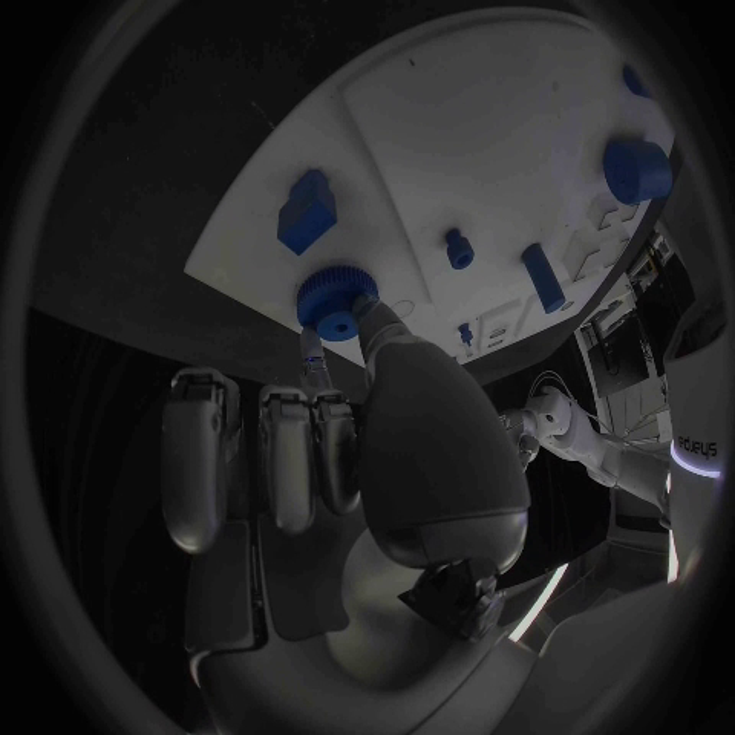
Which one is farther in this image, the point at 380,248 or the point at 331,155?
the point at 380,248

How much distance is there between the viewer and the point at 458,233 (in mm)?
94

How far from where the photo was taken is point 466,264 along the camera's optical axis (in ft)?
0.316

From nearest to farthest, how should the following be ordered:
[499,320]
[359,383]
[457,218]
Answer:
[457,218], [499,320], [359,383]

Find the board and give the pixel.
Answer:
(460, 138)

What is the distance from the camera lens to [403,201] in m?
0.080

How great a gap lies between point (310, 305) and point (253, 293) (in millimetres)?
43

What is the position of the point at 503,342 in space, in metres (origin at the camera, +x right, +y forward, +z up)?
(0.230, 0.291, 0.032)

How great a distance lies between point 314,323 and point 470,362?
1.086 ft

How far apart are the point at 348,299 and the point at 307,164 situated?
6.9 cm

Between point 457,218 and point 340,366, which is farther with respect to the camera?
point 340,366

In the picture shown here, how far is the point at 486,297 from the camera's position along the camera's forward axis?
7.12 inches

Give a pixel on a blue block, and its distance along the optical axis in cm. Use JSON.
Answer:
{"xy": [307, 209], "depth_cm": 6.3}

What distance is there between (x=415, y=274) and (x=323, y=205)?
9.5cm

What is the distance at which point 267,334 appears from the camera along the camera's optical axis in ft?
0.577

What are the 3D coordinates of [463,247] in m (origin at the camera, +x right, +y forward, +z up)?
(0.051, 0.090, 0.048)

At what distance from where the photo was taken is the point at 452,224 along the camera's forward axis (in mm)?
93

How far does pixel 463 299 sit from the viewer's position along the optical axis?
6.04 inches

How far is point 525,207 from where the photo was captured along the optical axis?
0.081 metres
